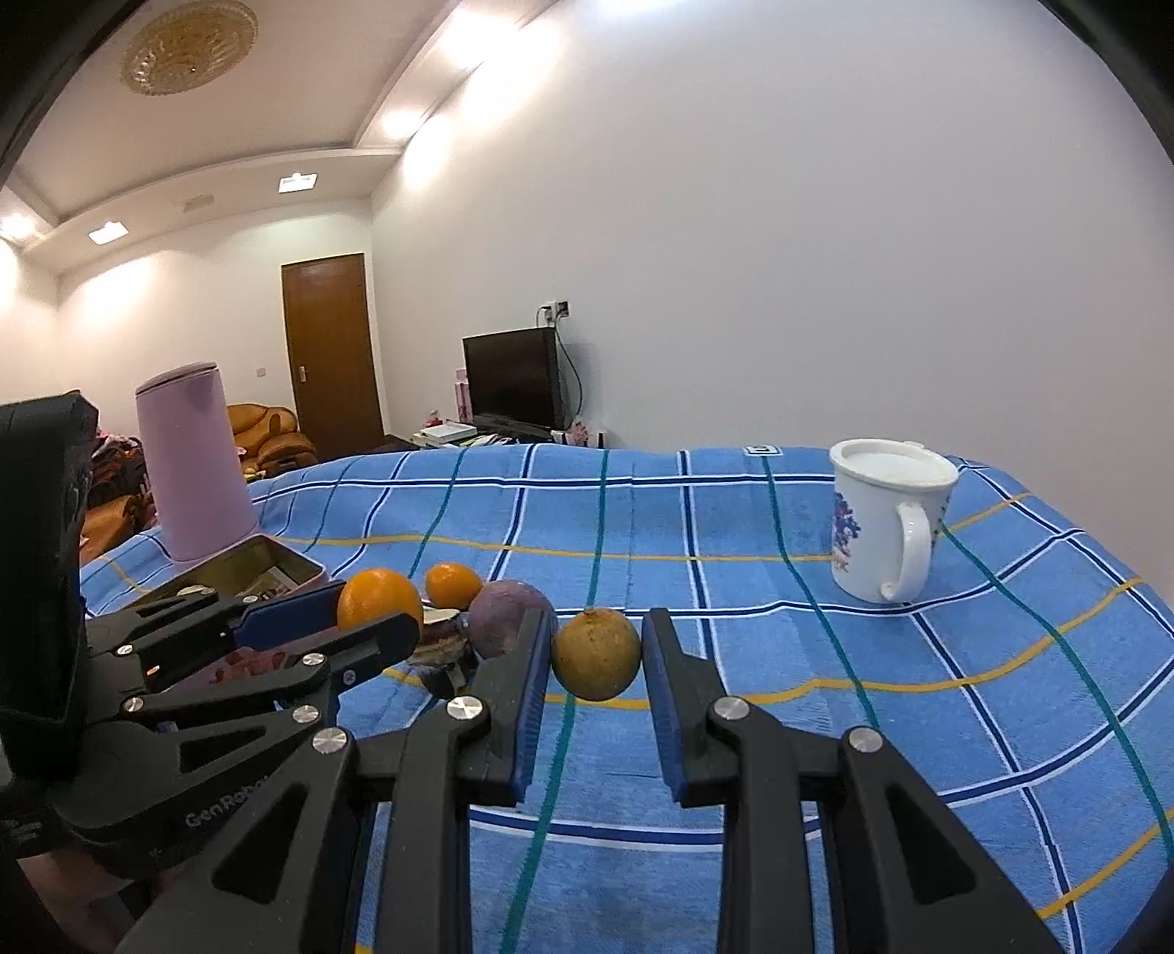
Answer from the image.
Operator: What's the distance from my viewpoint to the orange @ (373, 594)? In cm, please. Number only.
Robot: 15.7
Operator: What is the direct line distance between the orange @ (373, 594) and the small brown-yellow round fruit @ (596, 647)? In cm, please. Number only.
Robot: 9.6
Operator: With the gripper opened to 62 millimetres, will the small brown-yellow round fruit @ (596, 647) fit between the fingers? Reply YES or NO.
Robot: YES
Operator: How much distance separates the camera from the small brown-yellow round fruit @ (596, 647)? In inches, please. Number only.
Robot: 4.5
